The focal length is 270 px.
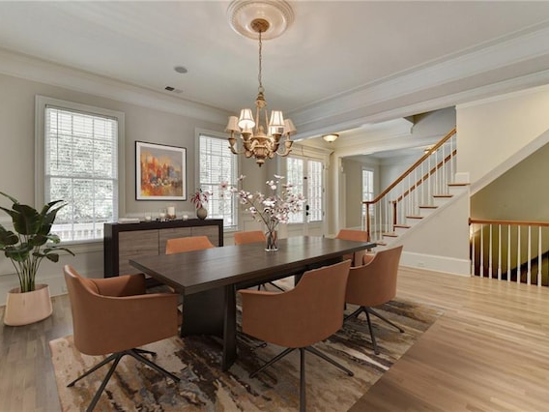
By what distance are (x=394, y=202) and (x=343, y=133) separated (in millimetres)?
2525

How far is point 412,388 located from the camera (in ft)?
5.87

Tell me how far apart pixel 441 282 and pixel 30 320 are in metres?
5.05

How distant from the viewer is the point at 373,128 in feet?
21.4

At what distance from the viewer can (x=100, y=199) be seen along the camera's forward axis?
3799 millimetres

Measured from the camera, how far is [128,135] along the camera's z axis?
4077 mm

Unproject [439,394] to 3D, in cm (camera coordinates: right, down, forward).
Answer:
(105, 120, 174)

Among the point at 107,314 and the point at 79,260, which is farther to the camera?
the point at 79,260

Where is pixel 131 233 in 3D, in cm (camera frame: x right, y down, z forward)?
(-192, 37, 365)

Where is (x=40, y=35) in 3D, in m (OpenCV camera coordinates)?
(-2.38, -1.73, 2.75)

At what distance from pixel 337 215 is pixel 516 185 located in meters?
3.72

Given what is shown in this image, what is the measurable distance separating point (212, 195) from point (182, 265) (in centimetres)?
300

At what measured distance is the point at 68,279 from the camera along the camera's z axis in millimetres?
1570

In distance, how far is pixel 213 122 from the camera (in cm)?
497

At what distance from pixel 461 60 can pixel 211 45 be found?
2.86 meters

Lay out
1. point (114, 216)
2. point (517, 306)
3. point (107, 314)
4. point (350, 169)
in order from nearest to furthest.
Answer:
point (107, 314)
point (517, 306)
point (114, 216)
point (350, 169)

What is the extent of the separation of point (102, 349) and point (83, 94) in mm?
3566

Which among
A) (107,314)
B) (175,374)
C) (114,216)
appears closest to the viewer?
(107,314)

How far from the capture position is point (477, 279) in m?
4.20

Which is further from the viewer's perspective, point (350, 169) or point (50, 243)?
point (350, 169)

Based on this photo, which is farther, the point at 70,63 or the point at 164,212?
the point at 164,212

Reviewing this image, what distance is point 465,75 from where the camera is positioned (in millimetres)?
3188

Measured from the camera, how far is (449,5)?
7.66 ft
